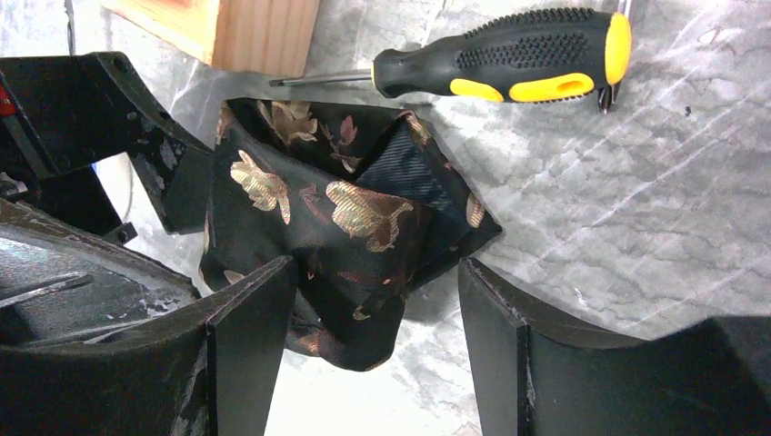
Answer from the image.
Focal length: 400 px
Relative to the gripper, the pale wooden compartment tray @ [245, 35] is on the left.
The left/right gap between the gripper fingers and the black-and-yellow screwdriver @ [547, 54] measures 1.9 inches right.
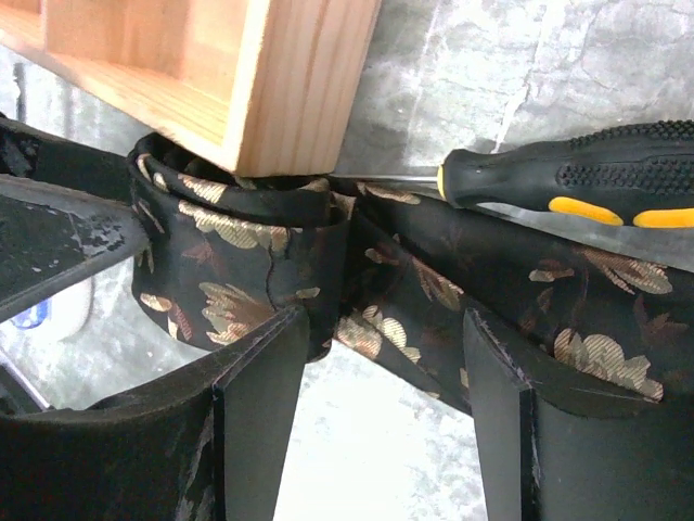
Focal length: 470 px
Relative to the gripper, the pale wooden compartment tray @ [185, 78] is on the left.
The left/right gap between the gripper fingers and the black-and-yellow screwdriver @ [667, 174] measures 2.5 inches right.
